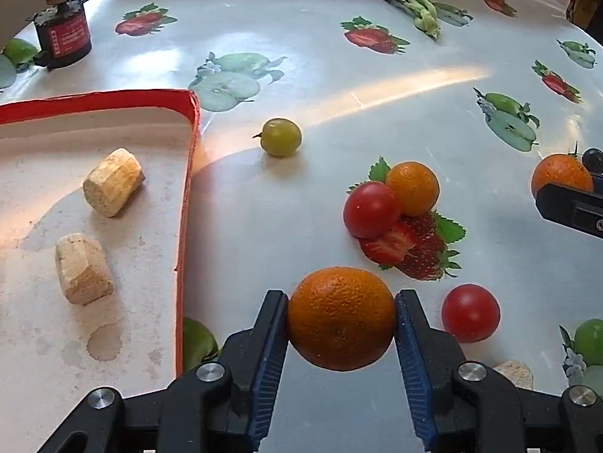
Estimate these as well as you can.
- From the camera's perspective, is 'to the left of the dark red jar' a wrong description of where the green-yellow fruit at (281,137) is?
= yes
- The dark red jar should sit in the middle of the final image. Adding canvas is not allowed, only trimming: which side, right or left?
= right
